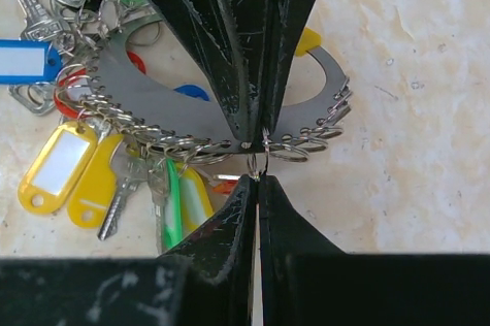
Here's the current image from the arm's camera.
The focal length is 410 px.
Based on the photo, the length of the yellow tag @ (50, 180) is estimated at 0.048 m.
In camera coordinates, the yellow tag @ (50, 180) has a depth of 0.196 m.
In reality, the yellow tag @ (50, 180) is 0.021 m wide.
